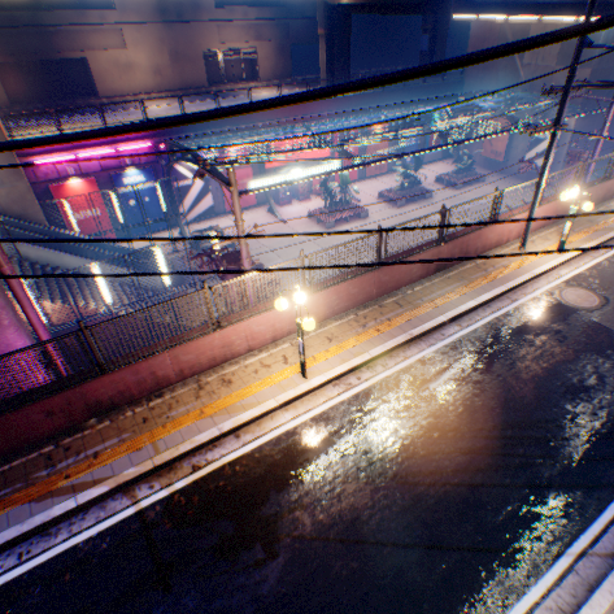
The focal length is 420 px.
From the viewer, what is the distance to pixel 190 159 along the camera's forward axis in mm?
23092

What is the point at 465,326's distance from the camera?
38.0ft

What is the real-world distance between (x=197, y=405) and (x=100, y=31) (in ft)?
152

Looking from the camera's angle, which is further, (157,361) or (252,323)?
(252,323)

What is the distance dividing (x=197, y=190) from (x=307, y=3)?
33.0 meters

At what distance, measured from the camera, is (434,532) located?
6.89m

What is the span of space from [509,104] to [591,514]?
3988 cm

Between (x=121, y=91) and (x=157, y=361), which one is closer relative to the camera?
(x=157, y=361)

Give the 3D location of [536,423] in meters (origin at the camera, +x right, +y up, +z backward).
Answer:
(5.08, -2.60, -8.62)

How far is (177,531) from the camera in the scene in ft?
24.0

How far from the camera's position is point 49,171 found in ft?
88.6

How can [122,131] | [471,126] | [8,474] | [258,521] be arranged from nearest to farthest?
[122,131] < [258,521] < [8,474] < [471,126]

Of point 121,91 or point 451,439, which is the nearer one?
point 451,439

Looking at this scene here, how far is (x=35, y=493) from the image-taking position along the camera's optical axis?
7.94 meters

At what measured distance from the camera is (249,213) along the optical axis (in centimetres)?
3444

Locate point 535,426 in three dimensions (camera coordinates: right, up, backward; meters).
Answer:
(5.03, -2.64, -8.57)

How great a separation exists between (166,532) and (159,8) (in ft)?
165

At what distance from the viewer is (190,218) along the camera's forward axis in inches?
1286

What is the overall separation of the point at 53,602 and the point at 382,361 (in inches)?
309

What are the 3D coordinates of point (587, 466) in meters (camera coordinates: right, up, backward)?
(5.62, -3.21, -7.68)

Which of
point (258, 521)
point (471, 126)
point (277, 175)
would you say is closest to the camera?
point (258, 521)

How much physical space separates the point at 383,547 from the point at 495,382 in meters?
4.98

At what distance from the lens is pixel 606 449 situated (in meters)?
7.95
